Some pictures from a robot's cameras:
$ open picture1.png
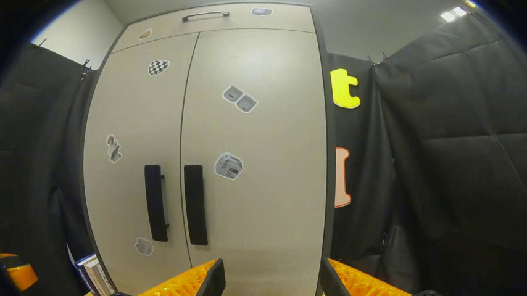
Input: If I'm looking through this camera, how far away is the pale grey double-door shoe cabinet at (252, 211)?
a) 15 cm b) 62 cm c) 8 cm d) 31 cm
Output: d) 31 cm
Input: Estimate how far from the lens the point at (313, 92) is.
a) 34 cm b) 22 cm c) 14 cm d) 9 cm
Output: a) 34 cm
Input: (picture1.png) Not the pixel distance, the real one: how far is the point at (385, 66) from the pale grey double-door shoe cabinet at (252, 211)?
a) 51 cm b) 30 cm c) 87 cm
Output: c) 87 cm
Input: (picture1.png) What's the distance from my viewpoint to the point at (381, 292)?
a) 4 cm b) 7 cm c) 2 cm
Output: b) 7 cm
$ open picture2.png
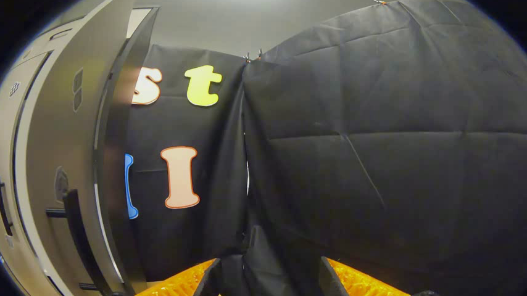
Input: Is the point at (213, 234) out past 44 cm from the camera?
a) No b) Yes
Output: b) Yes
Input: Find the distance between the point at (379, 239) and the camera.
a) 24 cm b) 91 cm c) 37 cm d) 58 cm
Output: c) 37 cm
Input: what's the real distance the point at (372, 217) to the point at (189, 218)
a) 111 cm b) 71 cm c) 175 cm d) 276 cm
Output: b) 71 cm
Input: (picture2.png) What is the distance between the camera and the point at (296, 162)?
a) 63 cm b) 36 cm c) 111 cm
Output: a) 63 cm
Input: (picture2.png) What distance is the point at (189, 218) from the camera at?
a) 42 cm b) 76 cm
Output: b) 76 cm
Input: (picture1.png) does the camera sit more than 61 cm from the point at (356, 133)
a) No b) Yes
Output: b) Yes
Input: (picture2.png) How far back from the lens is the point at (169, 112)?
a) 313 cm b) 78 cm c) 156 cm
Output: b) 78 cm
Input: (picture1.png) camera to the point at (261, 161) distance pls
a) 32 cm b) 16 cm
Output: a) 32 cm
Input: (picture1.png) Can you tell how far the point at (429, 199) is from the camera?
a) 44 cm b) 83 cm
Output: a) 44 cm
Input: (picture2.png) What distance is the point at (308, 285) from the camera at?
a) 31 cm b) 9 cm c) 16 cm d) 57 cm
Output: d) 57 cm
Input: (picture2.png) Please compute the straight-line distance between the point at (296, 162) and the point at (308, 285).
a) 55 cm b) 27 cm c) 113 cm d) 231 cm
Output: a) 55 cm
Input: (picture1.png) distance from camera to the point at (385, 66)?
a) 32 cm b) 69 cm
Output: b) 69 cm
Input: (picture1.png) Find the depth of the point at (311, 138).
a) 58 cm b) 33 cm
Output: b) 33 cm
